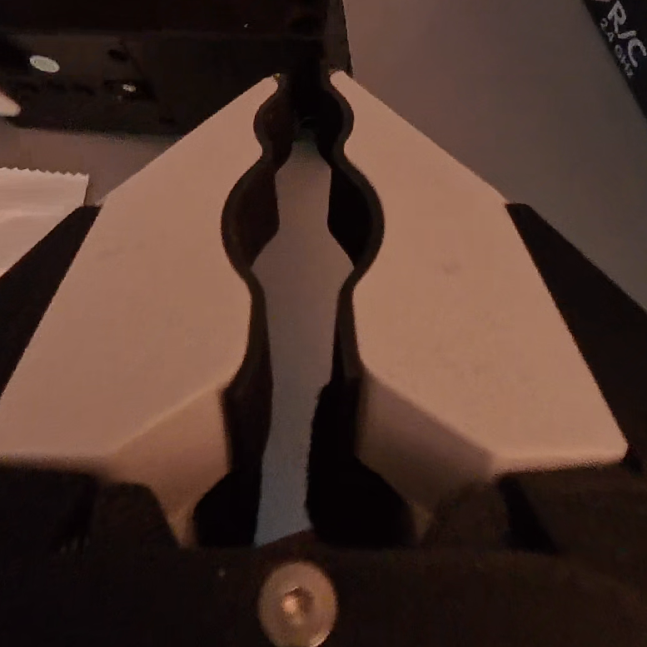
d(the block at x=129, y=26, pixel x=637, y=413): 0.121 meters
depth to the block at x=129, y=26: 0.135 meters
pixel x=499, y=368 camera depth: 0.076 meters
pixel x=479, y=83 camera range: 0.215 meters
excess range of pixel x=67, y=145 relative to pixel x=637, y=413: 0.126 meters
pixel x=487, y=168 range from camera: 0.211 meters
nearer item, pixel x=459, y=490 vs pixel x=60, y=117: Pixel x=459, y=490
